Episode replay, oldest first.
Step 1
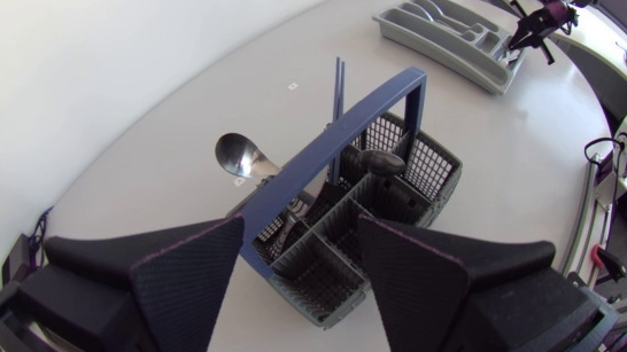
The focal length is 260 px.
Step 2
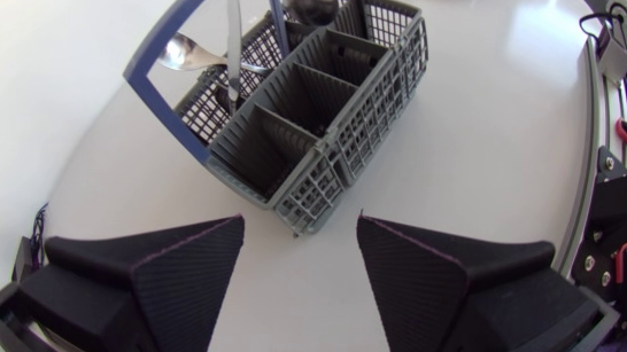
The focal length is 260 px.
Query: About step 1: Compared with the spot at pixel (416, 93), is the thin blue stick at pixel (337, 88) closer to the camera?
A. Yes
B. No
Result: B
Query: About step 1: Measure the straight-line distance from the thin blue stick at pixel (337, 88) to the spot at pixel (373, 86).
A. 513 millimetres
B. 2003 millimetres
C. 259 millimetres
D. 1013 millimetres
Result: C
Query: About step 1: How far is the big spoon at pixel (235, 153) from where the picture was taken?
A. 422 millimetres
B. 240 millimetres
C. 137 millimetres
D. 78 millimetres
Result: B
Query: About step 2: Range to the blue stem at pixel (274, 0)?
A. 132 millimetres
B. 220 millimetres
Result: B
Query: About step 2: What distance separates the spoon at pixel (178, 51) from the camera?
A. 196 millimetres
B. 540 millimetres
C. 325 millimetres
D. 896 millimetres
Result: A
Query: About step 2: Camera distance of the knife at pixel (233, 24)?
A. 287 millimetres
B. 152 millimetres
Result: B
